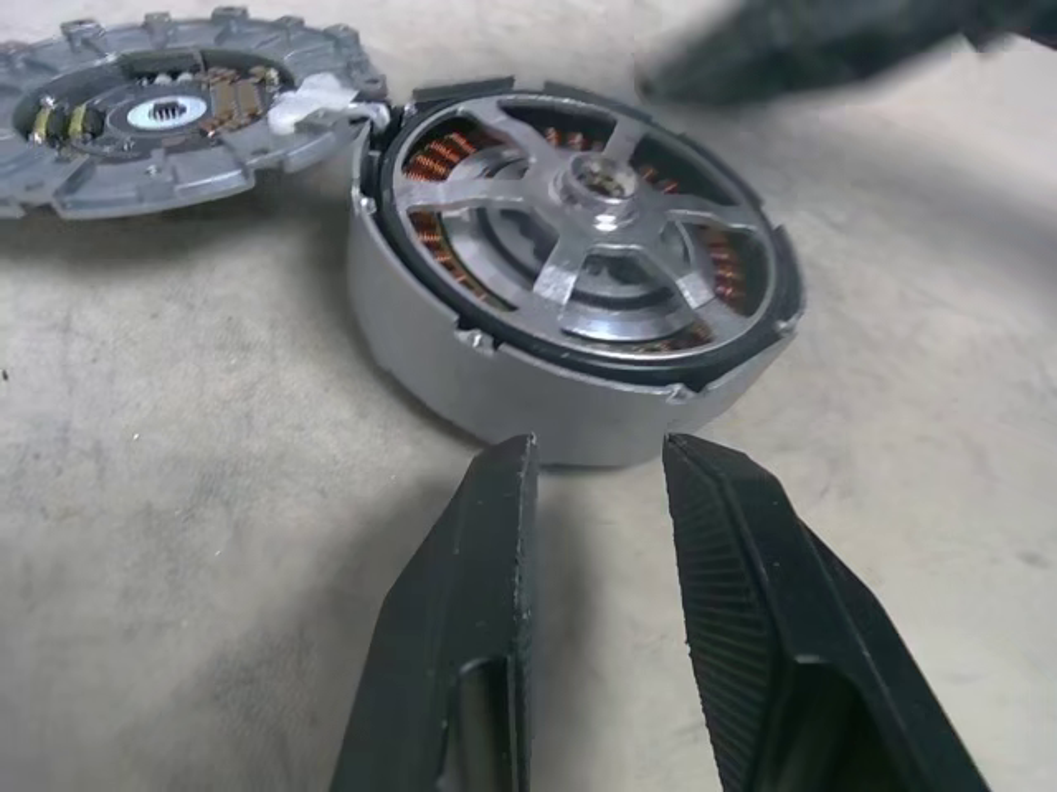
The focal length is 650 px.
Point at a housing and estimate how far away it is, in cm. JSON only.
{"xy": [494, 372], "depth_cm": 10.0}
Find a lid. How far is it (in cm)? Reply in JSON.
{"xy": [174, 114], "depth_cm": 12.7}
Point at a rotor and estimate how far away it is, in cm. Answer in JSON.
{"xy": [597, 223], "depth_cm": 11.7}
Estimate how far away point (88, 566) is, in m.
0.087
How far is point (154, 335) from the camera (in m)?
0.112
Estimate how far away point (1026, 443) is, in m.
0.157
